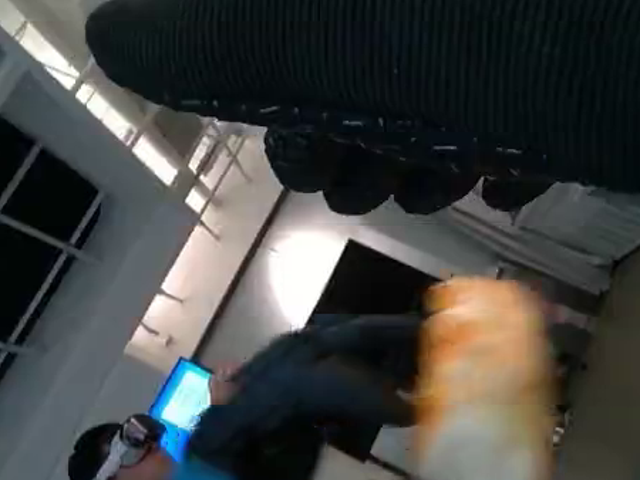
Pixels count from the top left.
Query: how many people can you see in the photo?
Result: one
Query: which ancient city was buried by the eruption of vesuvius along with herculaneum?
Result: pompeii
Query: Is pixel (379, 181) more remote from the camera than the held roll seen at (488, 396)?
Result: No
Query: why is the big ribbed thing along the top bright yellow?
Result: it isn't yellow, it's black
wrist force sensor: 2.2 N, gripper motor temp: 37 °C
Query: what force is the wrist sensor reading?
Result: the wrist force sensor reads 2.2 N.
Query: Determine whether the spot seen at (502, 56) is located at a distance greater than 5 centimetres from the camera.
Result: Yes
Query: how far apart the spot seen at (502, 56) and the held roll seen at (488, 396)
Roughly is fine. Tell me briefly.
Result: Around 12 centimetres, point to point.
Query: Let me check the distance from pixel (565, 48) to pixel (379, 181). Roughly is fine. Answer in a sentence.
Result: The distance is about 6 centimetres.
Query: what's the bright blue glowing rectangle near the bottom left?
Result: a lit-up screen
